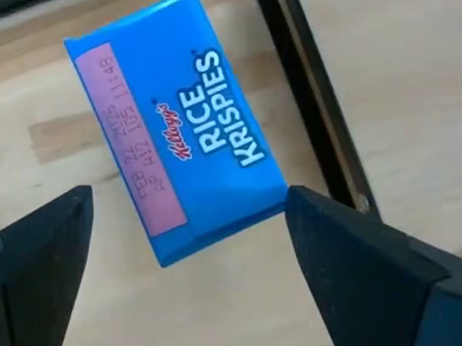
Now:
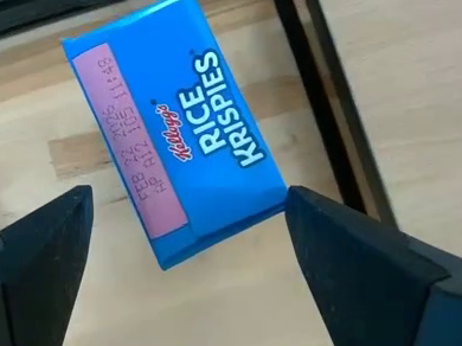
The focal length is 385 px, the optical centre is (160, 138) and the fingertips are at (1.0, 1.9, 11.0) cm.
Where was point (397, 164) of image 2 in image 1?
[368, 135]
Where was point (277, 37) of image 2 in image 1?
[253, 13]
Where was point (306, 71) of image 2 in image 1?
[283, 49]
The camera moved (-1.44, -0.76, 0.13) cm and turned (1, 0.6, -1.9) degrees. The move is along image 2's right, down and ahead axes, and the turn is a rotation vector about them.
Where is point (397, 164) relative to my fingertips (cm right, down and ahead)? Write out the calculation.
Same point in image 1: (368, 135)
Lens distortion: small
With the camera's turn undone = (368, 135) rotated by (-1, -0.6, 1.9) degrees = (363, 149)
Disparity in x = 363 − 397 = -34 px
Pixels from centre = 363 − 160 = 203 px
Depth = (focal length × move right − pixels from centre × move ahead) ÷ disparity = (385 × (-1.44) − 203 × 0.13) ÷ (-34) = (-554.4 − 26.39) ÷ (-34) = -580.79 ÷ (-34) = 17.1 cm
Right of the camera ≈ 10.7 cm
Down from the camera ≈ 1.1 cm
Offset = (right, down, depth) − fingertips = (10.7, 1.1, 17.1) − (1.0, 1.9, 11.0) = (9.7, -0.8, 6.1) cm
Would closing now pinch that exact spot? no
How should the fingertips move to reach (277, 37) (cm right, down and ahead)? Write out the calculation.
Same point in image 1: (253, 13)
Lens distortion: small
With the camera's turn undone = (253, 13) rotated by (-1, -0.6, 1.9) degrees = (252, 24)
Disparity in x = 252 − 277 = -25 px
Pixels from centre = 252 − 160 = 92 px
Depth = (focal length × move right − pixels from centre × move ahead) ÷ disparity = (385 × (-1.44) − 92 × 0.13) ÷ (-25) = (-554.4 − 11.96) ÷ (-25) = -566.36 ÷ (-25) = 22.7 cm
Right of the camera = (x − centre x) × depth ÷ focal length = (277 − 160) × 22.7 ÷ 385 = 6.9 cm
Down from the camera = (y − centre y) × depth ÷ focal length = (37 − 138) × 22.7 ÷ 385 = -6.0 cm
Offset = (right, down, depth) − fingertips = (6.9, -6.0, 22.7) − (1.0, 1.9, 11.0) = (5.9, -7.9, 11.7) cm
Would closing now pinch that exact spot? no
